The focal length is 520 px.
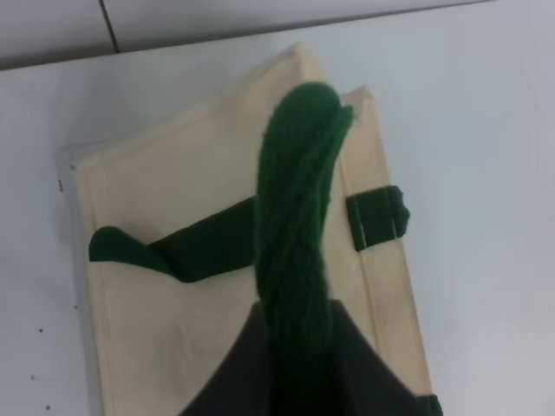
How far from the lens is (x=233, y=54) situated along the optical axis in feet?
1.421

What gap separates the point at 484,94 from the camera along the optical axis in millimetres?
456

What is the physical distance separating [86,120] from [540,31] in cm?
40.0

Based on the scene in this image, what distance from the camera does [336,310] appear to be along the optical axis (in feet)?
0.368

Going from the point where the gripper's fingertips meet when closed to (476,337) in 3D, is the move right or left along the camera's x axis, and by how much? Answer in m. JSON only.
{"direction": "right", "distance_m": 0.147}

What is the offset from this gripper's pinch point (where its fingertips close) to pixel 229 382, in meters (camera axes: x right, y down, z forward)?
(-0.012, -0.002, -0.037)

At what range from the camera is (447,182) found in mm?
434

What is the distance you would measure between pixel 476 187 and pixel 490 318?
106mm

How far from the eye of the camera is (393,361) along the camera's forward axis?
0.389 m

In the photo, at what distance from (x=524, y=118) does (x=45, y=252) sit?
402mm

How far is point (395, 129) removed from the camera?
1.425 ft

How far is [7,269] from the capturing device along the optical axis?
0.375 m

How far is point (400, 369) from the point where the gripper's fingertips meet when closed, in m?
0.291

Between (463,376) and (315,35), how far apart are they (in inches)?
11.64

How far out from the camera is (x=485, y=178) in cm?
44.1

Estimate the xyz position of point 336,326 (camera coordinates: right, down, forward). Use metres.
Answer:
(0.011, 0.023, 0.104)

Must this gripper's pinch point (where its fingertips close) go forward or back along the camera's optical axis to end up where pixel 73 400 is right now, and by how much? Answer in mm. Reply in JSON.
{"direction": "forward", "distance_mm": 240}

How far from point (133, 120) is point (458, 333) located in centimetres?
30.1

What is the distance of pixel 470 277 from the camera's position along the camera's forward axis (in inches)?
16.61

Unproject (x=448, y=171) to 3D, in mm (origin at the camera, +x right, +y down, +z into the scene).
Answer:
(137, -33, 436)

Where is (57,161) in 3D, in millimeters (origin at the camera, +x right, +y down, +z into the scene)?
(-168, -37, 395)
